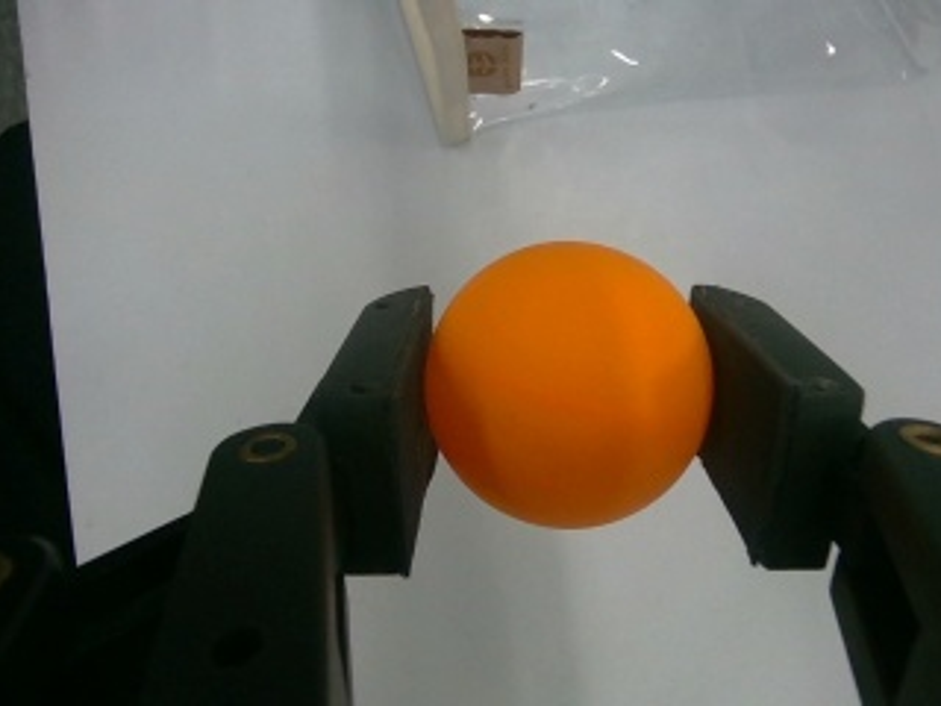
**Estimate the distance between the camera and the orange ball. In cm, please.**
8.9 cm

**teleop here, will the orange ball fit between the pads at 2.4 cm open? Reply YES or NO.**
NO

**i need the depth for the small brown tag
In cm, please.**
18.7 cm

